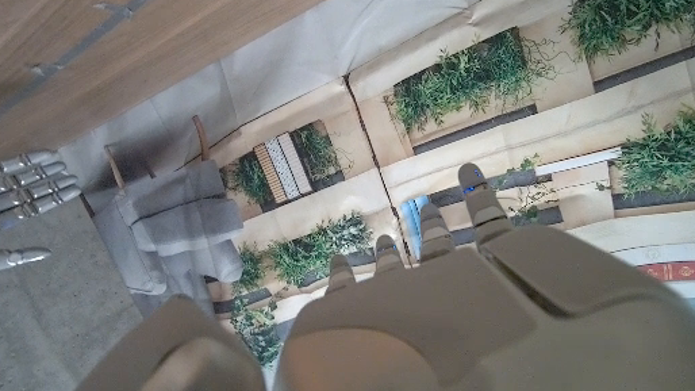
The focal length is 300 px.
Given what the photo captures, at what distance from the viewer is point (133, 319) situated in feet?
3.483

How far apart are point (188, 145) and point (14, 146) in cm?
40.2

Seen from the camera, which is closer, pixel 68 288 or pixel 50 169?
pixel 50 169

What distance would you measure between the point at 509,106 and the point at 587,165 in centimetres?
15.7

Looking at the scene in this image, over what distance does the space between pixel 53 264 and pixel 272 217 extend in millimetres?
766

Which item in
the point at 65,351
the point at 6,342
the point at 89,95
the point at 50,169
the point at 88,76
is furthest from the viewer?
the point at 65,351

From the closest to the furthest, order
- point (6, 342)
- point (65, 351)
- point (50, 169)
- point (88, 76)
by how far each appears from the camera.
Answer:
point (50, 169), point (88, 76), point (6, 342), point (65, 351)

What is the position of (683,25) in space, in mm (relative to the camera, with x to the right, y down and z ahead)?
(474, -222, 435)

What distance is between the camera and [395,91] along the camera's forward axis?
56.9 cm

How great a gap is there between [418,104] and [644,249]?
1.464ft

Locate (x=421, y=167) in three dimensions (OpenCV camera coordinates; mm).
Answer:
(147, -53, 607)

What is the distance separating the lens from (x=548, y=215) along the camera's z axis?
0.562 m

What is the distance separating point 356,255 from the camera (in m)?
0.706

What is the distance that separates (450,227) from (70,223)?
1160 mm

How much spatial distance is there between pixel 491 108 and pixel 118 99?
2.541ft

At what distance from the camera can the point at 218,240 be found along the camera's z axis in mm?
752

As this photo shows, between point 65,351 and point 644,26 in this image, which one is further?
point 65,351

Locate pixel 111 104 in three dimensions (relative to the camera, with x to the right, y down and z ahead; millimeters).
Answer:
(-544, -192, 678)

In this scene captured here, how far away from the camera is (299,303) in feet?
2.495

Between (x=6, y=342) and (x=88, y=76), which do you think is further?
(x=6, y=342)

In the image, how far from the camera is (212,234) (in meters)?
0.758

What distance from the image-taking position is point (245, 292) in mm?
765

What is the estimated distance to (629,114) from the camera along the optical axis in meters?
0.467
